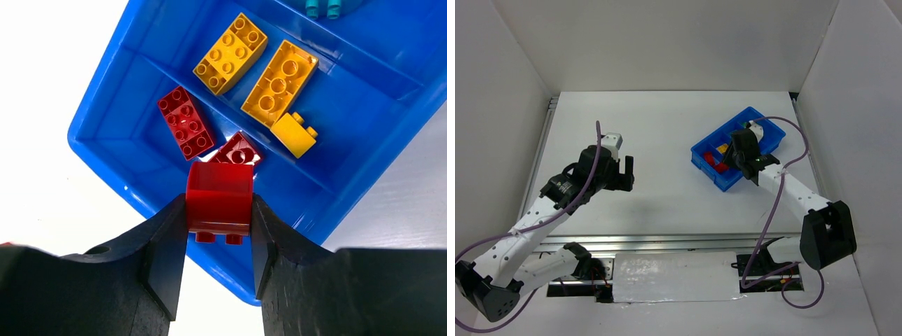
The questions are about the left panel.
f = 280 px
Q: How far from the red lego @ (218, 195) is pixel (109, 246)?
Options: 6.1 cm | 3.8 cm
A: 6.1 cm
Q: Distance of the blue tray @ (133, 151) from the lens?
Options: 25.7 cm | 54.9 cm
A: 25.7 cm
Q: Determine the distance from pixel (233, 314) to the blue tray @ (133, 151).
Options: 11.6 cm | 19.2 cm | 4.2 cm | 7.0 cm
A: 19.2 cm
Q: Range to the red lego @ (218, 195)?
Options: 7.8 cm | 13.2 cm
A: 13.2 cm
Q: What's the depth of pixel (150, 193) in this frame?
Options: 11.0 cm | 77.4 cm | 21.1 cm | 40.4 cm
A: 21.1 cm
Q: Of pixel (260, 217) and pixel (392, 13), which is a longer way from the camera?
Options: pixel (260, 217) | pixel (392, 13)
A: pixel (392, 13)
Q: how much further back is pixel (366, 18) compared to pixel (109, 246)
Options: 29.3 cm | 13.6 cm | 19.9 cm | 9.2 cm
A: 13.6 cm
